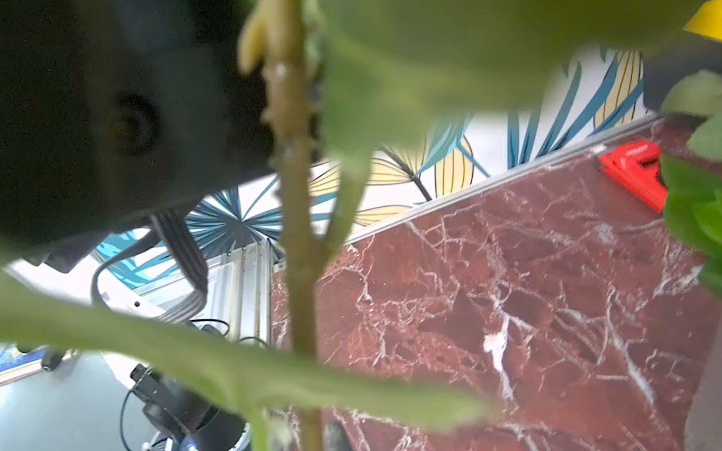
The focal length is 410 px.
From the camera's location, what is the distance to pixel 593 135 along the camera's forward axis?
2.336 feet

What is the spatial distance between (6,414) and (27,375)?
0.062 metres

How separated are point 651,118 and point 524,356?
406mm

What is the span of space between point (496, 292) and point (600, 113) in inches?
14.96

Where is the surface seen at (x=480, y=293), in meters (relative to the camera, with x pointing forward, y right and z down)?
(0.497, 0.131, 0.071)

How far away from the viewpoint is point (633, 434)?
36.1cm

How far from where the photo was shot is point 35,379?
0.609 metres

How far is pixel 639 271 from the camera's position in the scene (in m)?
0.461

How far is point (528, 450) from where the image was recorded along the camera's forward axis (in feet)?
1.216

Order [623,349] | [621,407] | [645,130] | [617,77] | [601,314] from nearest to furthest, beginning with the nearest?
1. [621,407]
2. [623,349]
3. [601,314]
4. [645,130]
5. [617,77]

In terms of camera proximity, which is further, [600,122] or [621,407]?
[600,122]

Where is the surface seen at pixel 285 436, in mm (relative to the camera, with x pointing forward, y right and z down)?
(91, -17, 44)

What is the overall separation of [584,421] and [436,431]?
0.120m

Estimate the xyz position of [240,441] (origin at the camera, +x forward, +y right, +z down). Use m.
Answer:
(0.422, -0.129, 0.211)

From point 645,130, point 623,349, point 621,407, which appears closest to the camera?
point 621,407

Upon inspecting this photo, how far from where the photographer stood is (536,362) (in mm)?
422

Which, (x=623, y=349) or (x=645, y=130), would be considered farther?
(x=645, y=130)

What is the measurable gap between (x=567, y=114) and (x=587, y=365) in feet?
1.336

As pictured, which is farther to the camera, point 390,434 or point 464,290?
point 464,290

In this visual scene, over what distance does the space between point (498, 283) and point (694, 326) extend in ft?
0.536

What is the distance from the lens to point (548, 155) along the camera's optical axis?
0.695 metres

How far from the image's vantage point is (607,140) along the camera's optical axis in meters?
0.630

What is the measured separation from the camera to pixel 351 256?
0.610 m
